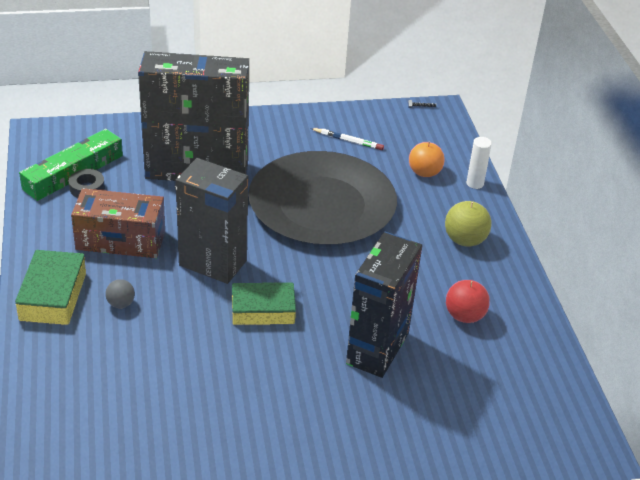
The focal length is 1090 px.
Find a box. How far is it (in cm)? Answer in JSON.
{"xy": [383, 303], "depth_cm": 144.8}
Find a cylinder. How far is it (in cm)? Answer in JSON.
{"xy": [479, 162], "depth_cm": 184.1}
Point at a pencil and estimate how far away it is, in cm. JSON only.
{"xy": [350, 139], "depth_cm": 195.6}
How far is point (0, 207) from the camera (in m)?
3.196
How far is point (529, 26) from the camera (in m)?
4.172
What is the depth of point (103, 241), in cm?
168.7
